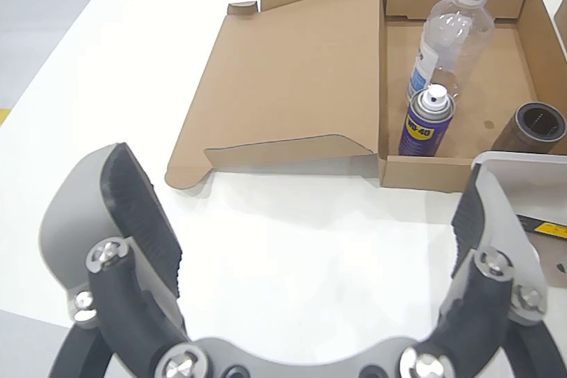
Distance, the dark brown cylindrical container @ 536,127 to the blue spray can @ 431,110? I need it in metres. 0.132 m
